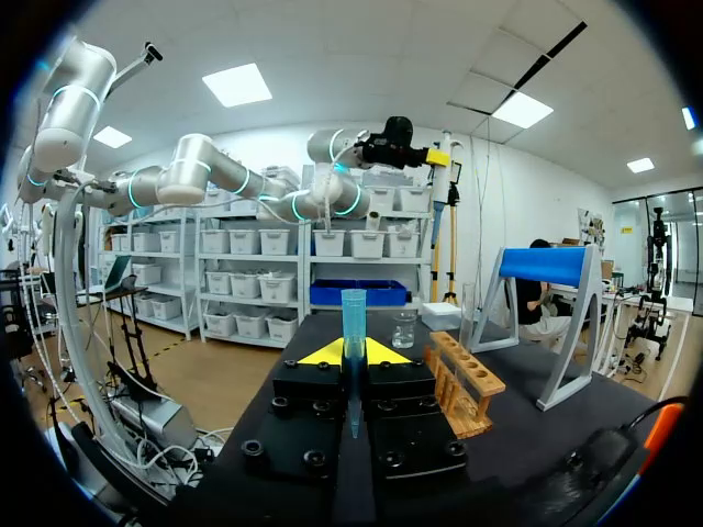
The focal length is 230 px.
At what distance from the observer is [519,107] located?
5.350ft

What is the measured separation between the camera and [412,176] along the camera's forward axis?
2.572 metres

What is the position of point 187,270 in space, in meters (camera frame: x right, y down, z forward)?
(-2.217, 0.187, 2.459)

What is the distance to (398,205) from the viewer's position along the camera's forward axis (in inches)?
83.63

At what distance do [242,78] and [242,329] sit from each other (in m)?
2.447

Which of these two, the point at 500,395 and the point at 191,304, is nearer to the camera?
the point at 500,395

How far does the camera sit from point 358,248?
6.498ft

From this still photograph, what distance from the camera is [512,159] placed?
2.599m

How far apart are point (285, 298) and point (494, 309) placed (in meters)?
2.508

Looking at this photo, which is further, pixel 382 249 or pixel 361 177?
pixel 361 177

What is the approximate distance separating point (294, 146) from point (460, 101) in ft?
6.573

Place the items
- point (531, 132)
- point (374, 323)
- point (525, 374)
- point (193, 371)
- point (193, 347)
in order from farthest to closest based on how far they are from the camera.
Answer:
point (531, 132) > point (193, 347) > point (193, 371) > point (374, 323) > point (525, 374)

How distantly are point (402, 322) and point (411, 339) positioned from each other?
0.203ft

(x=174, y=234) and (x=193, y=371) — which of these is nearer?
(x=193, y=371)

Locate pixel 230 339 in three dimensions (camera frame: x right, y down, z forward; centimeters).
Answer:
(-127.9, 84.8, 200.0)

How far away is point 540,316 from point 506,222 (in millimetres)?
1663

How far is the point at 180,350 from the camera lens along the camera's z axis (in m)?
1.686

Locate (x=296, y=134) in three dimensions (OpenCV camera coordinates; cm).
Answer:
(-74.8, -152.1, 254.5)

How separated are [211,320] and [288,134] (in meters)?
2.338

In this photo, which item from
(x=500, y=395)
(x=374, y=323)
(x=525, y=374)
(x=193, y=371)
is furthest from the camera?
(x=193, y=371)

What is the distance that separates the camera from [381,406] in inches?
2.70

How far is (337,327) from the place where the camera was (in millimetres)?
747

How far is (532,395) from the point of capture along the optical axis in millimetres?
266
